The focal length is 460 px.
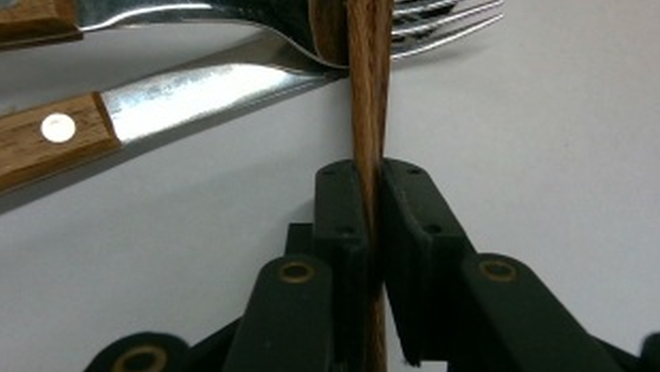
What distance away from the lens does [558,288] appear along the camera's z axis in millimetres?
131

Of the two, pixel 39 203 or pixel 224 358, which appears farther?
pixel 39 203

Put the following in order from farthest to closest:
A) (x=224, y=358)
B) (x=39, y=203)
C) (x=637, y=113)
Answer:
1. (x=637, y=113)
2. (x=39, y=203)
3. (x=224, y=358)

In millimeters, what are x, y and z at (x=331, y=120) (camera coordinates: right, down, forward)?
(0, -16, 113)

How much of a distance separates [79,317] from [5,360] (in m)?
0.014

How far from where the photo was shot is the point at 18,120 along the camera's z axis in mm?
87

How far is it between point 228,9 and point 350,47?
28 mm

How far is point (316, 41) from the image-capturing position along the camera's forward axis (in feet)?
0.369

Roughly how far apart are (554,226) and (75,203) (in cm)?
12.4

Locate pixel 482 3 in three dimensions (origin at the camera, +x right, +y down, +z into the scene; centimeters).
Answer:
(4.8, -5.7, 14.2)

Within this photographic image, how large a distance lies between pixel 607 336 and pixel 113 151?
0.456 ft

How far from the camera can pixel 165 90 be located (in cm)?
10.3

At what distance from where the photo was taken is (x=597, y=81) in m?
0.152

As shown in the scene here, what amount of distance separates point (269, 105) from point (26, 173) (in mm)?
53

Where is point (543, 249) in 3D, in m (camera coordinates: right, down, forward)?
(0.061, 0.018, 0.131)

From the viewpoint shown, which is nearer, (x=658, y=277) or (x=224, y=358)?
(x=224, y=358)

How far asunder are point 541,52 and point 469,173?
0.172 ft

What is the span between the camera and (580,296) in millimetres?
132

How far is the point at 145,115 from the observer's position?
0.100m

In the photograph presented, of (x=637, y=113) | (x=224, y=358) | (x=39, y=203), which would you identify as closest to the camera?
(x=224, y=358)

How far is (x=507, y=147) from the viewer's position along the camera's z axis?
0.134m

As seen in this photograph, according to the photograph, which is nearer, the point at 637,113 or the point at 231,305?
the point at 231,305

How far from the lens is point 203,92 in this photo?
0.107m
